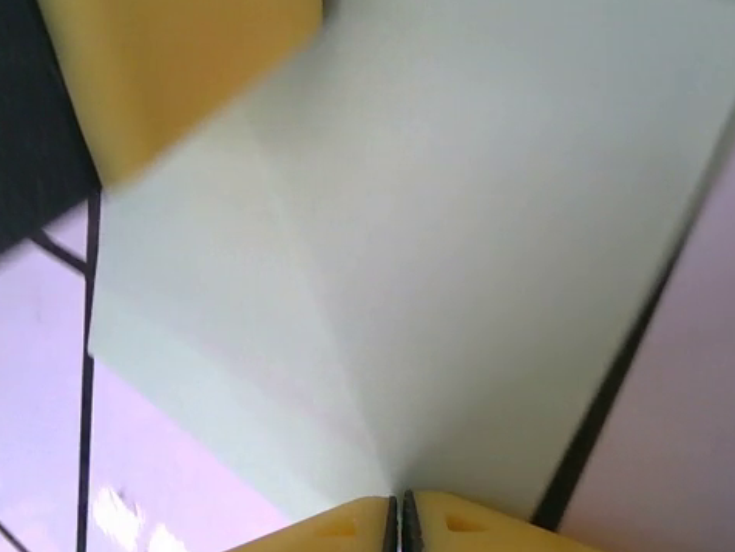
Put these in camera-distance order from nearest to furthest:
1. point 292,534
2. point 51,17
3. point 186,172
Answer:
1. point 51,17
2. point 292,534
3. point 186,172

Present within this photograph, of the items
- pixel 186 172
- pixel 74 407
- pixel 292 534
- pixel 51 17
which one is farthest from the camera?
pixel 74 407

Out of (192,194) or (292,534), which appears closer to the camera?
(292,534)

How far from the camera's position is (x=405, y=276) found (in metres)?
0.085

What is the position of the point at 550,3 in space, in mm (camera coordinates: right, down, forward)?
(20, -30, 68)

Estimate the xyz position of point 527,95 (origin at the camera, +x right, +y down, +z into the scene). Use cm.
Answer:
(1.9, -2.1, 7.1)

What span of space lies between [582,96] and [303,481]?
0.076 metres

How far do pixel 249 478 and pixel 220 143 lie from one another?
0.061 meters

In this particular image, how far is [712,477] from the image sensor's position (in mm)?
67

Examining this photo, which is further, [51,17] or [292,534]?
[292,534]

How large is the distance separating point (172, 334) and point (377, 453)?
0.048 m

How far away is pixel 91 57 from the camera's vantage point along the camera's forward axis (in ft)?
0.182

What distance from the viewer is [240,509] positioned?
0.382ft

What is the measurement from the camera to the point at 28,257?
141 mm

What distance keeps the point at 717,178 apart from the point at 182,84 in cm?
5.6

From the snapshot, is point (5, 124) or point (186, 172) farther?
point (186, 172)

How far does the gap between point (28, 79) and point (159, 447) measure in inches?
3.58

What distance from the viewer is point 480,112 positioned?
0.244ft

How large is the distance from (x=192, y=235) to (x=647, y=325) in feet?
0.248

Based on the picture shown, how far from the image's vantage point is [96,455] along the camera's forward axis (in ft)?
0.467

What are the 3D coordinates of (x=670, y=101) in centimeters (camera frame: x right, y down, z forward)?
(3.2, -1.8, 6.3)

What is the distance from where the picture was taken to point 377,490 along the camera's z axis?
0.315ft

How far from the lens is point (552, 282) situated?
74mm
